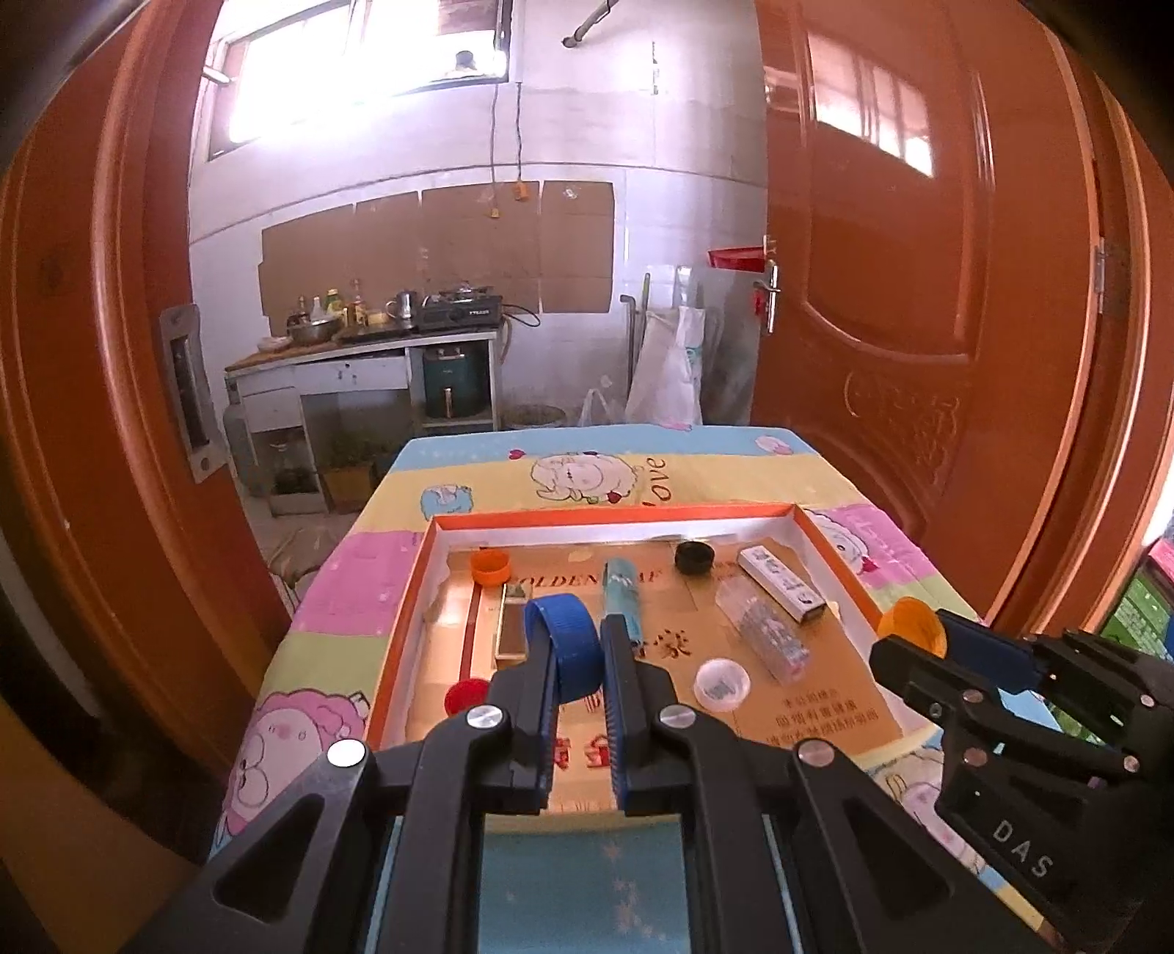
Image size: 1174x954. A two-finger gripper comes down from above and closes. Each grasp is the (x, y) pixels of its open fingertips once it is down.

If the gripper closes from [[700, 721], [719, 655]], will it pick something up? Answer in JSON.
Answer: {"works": true}

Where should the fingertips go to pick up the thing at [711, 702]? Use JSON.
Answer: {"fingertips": [[679, 673], [762, 702]]}

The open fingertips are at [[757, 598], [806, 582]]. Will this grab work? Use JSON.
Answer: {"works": true}

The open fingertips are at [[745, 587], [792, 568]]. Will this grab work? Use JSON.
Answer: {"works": true}

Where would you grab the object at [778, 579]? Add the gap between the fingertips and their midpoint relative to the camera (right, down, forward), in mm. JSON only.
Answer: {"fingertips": [[733, 556], [823, 622]], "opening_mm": 90, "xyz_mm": [140, 55, 304]}

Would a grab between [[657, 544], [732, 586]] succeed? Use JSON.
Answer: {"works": false, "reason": "blocked"}

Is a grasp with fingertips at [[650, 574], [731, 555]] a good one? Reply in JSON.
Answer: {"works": true}

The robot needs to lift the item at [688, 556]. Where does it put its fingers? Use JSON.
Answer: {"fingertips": [[660, 558], [726, 570]]}

